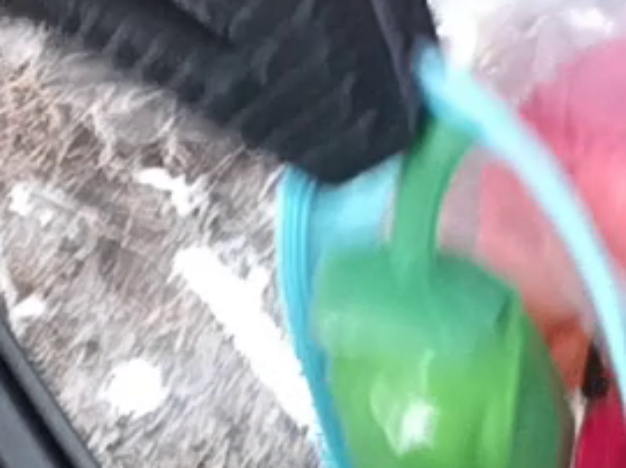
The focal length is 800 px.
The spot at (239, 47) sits 7 cm from the camera.
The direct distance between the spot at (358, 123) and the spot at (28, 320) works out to 24 cm.
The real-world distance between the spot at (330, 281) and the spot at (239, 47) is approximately 2 cm.
